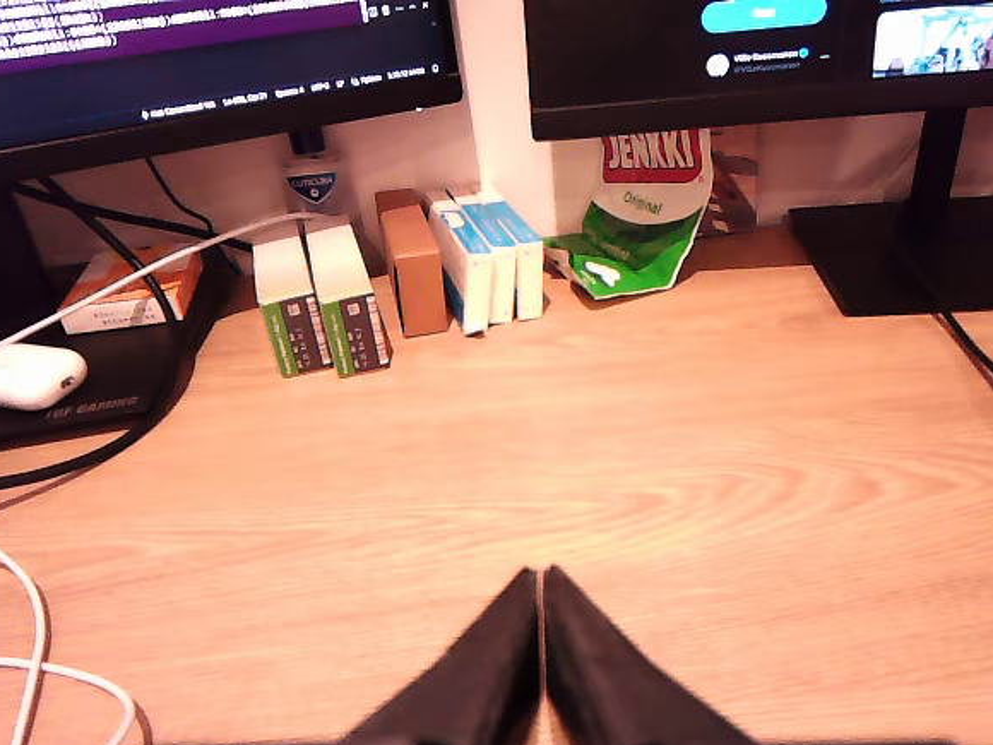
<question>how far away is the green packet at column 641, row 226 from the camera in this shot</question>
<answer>0.563 metres.</answer>
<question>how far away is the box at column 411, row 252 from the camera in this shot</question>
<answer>0.481 metres.</answer>
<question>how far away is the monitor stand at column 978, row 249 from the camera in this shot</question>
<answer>0.521 metres.</answer>
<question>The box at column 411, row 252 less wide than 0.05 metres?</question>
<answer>Yes.</answer>
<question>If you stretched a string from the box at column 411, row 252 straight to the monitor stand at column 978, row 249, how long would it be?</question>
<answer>0.376 metres.</answer>
